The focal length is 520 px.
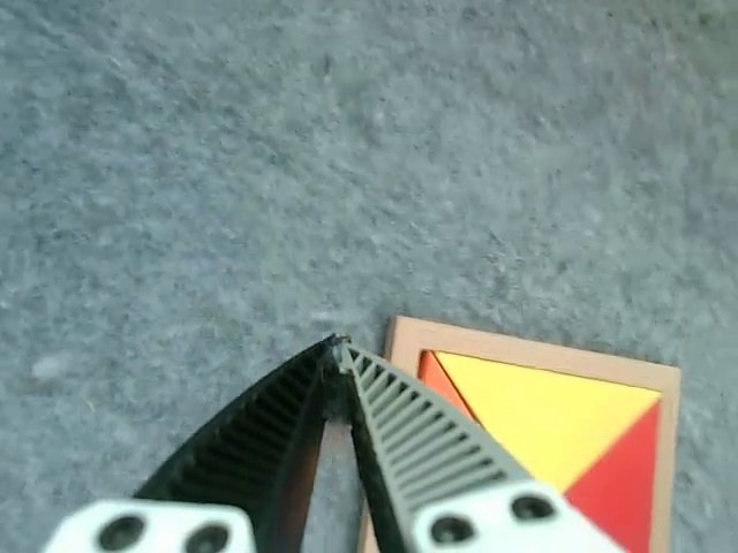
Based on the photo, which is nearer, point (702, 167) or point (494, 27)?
point (494, 27)

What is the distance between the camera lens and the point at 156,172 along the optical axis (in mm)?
170

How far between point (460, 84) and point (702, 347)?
0.152m

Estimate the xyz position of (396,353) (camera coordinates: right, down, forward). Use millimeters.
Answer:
(9, 26, 179)

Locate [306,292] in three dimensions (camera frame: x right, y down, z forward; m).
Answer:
(-0.022, 0.005, 0.179)

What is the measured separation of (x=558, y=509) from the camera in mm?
74

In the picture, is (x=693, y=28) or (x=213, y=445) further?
(x=693, y=28)

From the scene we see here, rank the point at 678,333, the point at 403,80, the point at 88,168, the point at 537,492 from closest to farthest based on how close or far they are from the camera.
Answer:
the point at 537,492 < the point at 88,168 < the point at 403,80 < the point at 678,333

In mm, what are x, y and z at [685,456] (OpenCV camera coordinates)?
(131, 75, 217)

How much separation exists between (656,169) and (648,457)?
120 millimetres

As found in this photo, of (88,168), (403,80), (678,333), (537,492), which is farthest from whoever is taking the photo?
(678,333)

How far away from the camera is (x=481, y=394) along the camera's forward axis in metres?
0.185

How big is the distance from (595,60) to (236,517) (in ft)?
0.744

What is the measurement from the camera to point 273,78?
0.184m

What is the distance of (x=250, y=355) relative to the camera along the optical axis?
172 mm

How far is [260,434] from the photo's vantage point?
0.312ft

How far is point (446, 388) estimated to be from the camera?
7.14 inches

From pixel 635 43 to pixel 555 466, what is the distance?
18.3 cm

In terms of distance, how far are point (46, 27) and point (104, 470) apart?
0.458 feet

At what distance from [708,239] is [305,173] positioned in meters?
0.180

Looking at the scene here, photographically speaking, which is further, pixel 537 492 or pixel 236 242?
pixel 236 242

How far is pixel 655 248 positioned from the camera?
0.222m

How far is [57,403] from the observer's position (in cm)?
15.5
